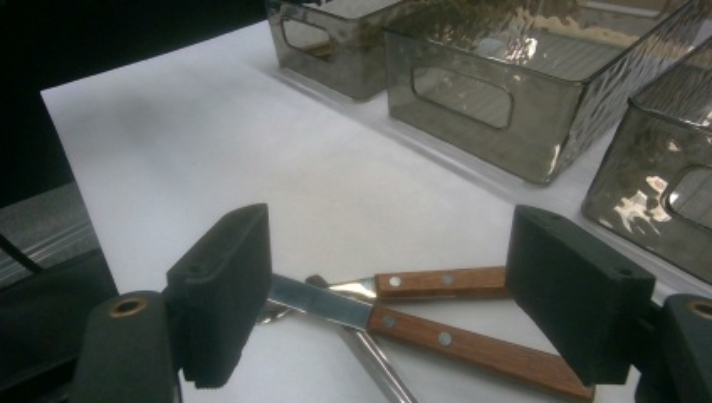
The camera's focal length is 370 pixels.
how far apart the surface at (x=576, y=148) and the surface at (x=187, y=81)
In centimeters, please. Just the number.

40.0

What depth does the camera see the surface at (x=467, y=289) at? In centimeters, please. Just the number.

18.5

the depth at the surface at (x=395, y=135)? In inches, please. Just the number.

12.0

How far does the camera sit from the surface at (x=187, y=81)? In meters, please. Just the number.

0.420

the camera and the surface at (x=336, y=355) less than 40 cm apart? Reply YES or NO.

YES

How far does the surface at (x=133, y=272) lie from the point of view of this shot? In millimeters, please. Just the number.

226

